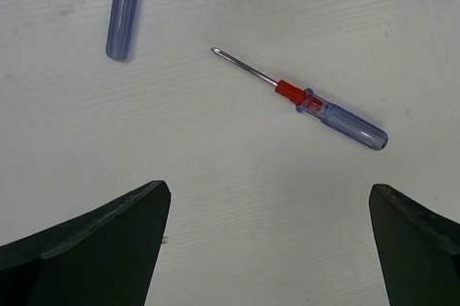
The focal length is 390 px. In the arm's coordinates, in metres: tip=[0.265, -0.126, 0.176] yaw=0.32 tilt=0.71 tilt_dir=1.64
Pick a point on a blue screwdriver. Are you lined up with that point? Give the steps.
Blue screwdriver: at (316, 107)
Going straight down, the gripper lands at: (234, 129)
Gap right in the picture: about 0.062 m
Gap up in the picture: about 0.018 m
Picture right, in the arm's axes = (cos(yaw), sin(yaw)) = (cos(0.32), sin(0.32)) = (0.949, 0.315)
Picture up, in the arm's axes = (-sin(yaw), cos(yaw)) = (-0.315, 0.949)
Move = gap right * picture right + gap up * picture up = 0.062 * (0.949, 0.315) + 0.018 * (-0.315, 0.949) = (0.053, 0.037) m
Goal = tip + move = (0.265, -0.126) + (0.053, 0.037) = (0.318, -0.089) m
Length of the move = sqrt(0.053^2 + 0.037^2) = 0.065 m
Lined up (within 0.02 m)? 0.065 >= 0.02, so no
